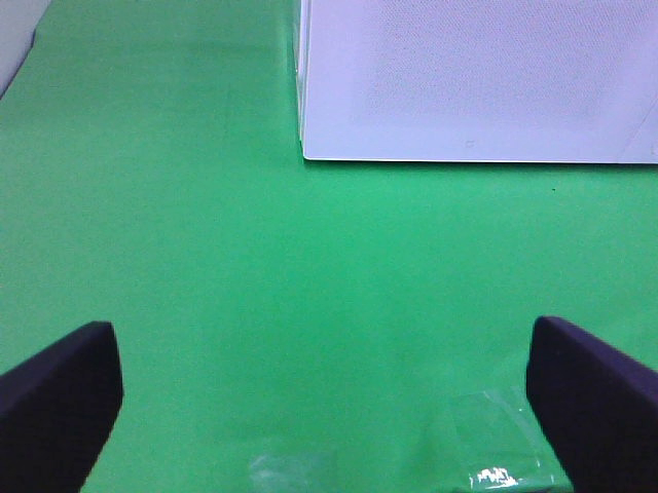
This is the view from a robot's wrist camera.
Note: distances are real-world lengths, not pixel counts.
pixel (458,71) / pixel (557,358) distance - 43.2 centimetres
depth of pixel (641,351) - 42.4 centimetres
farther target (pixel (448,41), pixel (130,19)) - pixel (130,19)
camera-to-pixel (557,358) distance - 10.9 centimetres
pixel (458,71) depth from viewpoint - 49.5 centimetres
